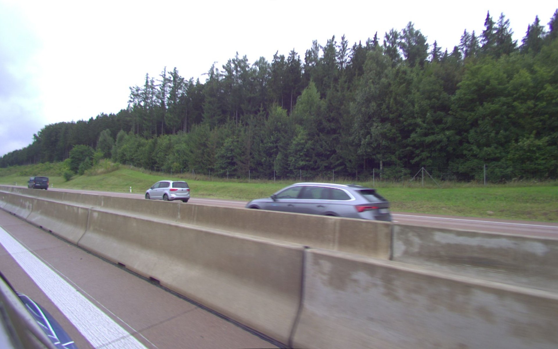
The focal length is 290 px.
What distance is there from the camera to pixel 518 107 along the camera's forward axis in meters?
25.5

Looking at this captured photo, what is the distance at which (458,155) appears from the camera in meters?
31.4

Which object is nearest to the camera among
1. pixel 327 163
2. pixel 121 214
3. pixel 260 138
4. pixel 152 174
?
pixel 121 214

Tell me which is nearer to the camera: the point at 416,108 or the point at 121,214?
the point at 121,214

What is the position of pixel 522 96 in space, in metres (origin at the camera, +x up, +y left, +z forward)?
(6.70, -22.06, 25.86)

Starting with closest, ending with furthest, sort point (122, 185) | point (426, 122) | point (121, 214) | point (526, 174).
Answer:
1. point (121, 214)
2. point (526, 174)
3. point (426, 122)
4. point (122, 185)

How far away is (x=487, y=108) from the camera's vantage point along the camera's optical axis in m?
26.4

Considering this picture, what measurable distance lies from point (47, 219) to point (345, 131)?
36.6 metres

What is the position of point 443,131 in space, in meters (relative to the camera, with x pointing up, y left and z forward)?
(4.19, -17.35, 29.86)

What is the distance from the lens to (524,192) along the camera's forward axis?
2110 cm

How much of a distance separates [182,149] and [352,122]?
145 feet

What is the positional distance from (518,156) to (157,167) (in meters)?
73.1

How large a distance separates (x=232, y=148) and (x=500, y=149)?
38785 mm

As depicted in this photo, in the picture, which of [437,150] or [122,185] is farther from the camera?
[122,185]

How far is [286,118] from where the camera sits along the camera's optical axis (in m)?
46.8

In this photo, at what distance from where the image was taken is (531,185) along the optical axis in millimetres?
23312

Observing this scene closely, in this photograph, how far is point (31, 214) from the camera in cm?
1014

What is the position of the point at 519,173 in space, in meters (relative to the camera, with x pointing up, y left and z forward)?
(0.03, -21.88, 25.94)

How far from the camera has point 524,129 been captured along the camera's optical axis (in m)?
26.8

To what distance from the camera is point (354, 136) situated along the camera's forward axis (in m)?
41.4

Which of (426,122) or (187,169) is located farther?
(187,169)

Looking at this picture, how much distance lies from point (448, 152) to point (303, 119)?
20045 mm

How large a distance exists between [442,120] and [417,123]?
2487 mm
